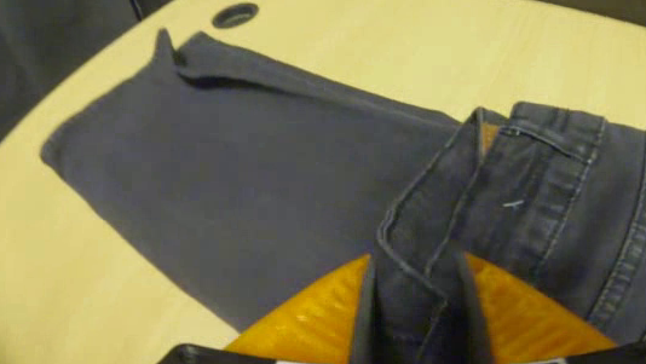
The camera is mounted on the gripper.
Does the camera see the surface at 209,111 from a shorter distance than the surface at 349,12? Answer yes or no.
yes

Tell me the distance from the viewpoint to the surface at 149,202. Answer in centimeters. No need to be exact.
About 23 cm from the camera.

Does the surface at 307,321 appear deeper in the image than the surface at 586,88? Answer yes or no.
no

Looking at this photo, what's the depth of the surface at 634,44 (centimeters)? No need to be exact.
The surface at 634,44 sits about 23 cm away.

What is the Euclidean distance between the surface at 349,12 and the surface at 449,94 (centimeters)? No need to be exact.
About 15 cm, straight-line.

